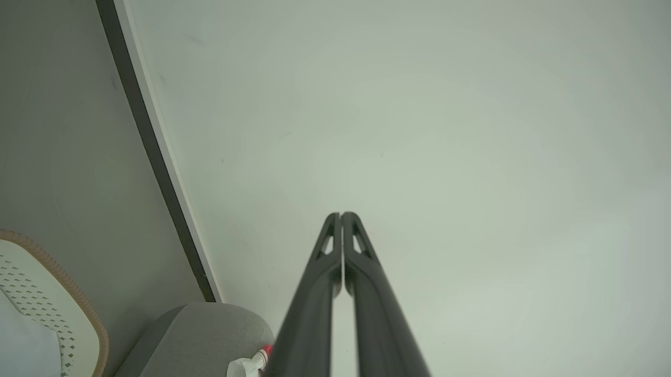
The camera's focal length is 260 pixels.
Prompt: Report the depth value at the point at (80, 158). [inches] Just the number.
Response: 18.9

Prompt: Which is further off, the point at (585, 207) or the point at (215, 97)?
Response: point at (585, 207)

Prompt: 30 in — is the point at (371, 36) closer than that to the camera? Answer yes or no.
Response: Yes.

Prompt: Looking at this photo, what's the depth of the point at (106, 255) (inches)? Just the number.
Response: 21.3

